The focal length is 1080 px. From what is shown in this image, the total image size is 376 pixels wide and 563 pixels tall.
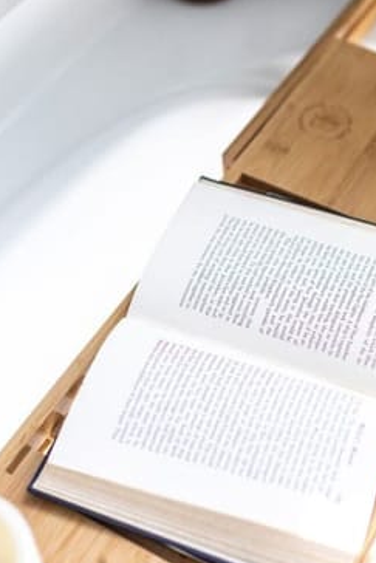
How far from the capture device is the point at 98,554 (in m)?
0.66

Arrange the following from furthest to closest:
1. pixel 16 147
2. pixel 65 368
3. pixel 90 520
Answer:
pixel 16 147
pixel 65 368
pixel 90 520

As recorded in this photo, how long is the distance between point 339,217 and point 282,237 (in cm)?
5

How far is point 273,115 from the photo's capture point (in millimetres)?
886

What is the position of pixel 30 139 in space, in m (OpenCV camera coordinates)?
(-0.15, -0.13, 1.00)

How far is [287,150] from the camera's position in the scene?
861 mm

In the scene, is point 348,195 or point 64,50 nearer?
point 348,195

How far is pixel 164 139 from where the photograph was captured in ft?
3.22

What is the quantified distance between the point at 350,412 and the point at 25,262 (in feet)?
1.13

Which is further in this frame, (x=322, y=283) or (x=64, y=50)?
(x=64, y=50)

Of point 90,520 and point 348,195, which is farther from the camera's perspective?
point 348,195

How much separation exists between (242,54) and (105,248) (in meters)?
0.26

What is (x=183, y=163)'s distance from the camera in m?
0.96

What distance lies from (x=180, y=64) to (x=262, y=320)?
0.39 meters

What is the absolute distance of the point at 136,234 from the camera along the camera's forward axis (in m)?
0.92

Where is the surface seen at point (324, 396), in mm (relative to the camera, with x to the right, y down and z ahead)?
(88, 74, 692)

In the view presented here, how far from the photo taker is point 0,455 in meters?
0.70

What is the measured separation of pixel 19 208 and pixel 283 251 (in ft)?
0.92

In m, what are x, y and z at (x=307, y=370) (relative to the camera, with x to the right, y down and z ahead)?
(0.08, 0.06, 0.71)

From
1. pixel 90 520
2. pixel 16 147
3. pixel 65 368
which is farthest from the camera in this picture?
pixel 16 147

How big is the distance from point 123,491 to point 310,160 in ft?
1.06

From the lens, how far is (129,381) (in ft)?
2.33

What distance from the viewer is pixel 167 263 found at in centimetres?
77
